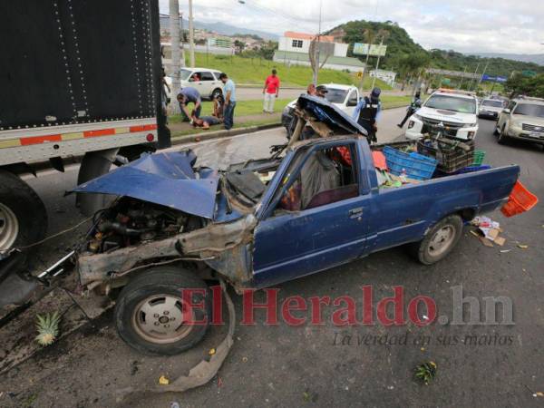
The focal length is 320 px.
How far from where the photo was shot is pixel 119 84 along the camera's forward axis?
4.03m

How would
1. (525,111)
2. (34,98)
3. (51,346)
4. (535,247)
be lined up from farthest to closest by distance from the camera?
(525,111) > (535,247) > (34,98) > (51,346)

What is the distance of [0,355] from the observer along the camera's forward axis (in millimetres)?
2600

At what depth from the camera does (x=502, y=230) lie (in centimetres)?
530

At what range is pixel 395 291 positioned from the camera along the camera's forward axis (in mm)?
3621

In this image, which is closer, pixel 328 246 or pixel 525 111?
pixel 328 246

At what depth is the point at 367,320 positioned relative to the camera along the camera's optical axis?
3.22 meters

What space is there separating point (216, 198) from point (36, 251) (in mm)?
2558

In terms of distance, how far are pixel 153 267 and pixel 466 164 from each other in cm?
423

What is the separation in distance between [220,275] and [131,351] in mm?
975

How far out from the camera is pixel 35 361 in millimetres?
2574

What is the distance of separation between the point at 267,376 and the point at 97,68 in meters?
3.75

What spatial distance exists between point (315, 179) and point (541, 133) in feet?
41.9

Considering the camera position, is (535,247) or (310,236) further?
(535,247)

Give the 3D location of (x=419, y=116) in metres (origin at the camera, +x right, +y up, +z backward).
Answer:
(4.87, 2.89, -10.70)

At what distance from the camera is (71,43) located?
349cm

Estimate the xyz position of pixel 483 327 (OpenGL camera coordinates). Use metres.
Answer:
(2.11, -1.23, -3.22)

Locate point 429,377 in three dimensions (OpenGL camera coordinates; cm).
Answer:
(128, -141, -262)

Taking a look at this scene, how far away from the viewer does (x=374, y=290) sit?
362 centimetres

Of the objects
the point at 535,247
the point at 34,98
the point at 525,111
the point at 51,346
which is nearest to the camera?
the point at 51,346

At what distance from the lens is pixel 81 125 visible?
3797 millimetres

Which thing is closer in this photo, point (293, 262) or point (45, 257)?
point (293, 262)

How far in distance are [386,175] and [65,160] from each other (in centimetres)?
507
